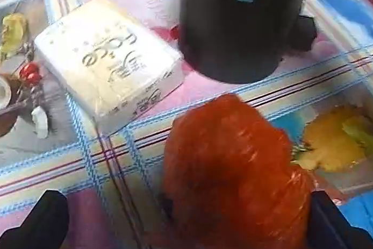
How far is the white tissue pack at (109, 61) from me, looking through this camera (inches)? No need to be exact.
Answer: Depth: 6 in.
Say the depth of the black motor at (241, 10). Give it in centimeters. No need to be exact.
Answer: I'd say 13 cm.
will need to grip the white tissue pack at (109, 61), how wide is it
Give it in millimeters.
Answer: Roughly 48 mm.
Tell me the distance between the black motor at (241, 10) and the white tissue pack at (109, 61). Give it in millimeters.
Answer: They're about 61 mm apart.
